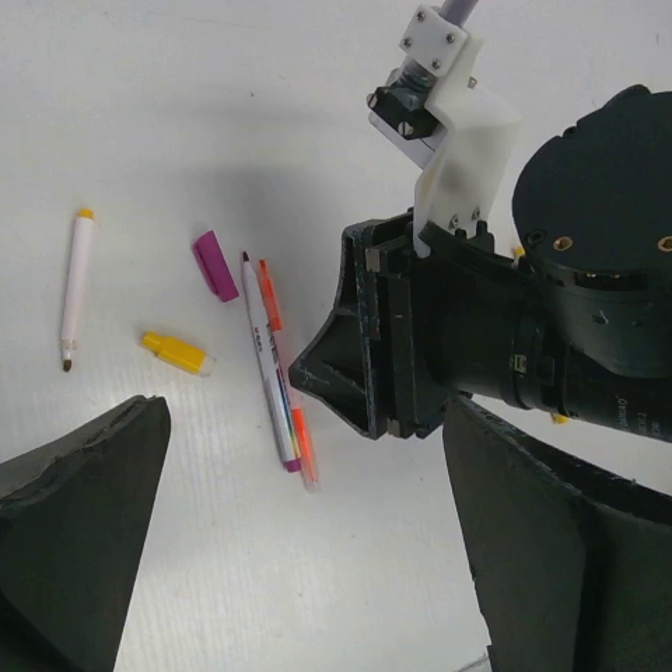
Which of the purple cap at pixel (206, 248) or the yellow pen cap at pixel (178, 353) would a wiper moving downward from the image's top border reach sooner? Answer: the purple cap
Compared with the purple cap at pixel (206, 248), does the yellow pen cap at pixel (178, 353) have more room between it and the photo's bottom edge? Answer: no
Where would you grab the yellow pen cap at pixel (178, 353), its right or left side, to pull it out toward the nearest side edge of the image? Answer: left
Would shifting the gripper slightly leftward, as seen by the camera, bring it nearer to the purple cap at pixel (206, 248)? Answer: yes
